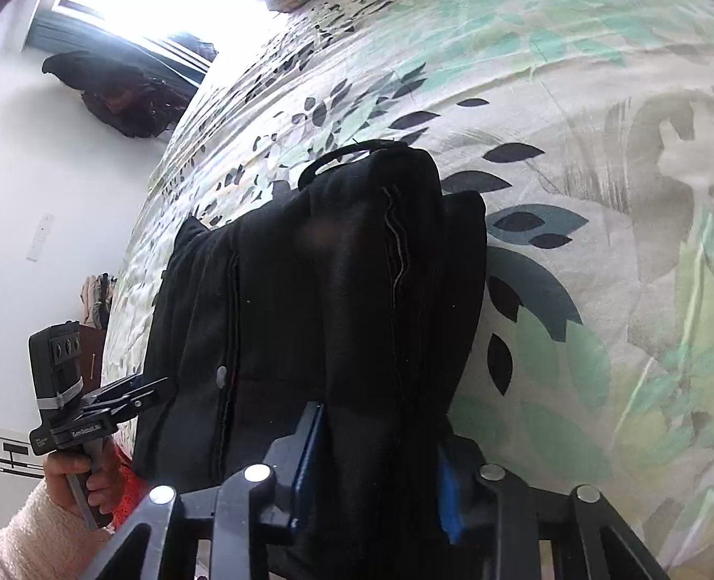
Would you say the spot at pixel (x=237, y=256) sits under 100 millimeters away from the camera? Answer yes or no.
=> No
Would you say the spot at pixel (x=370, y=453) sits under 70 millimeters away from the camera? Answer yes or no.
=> No
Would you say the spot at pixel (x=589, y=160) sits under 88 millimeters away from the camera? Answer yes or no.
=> No
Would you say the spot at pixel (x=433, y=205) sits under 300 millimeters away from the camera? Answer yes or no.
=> Yes
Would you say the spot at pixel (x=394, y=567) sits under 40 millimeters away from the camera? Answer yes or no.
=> No
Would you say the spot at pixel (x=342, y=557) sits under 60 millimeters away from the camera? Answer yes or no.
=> No
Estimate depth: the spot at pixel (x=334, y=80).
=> 321 millimeters
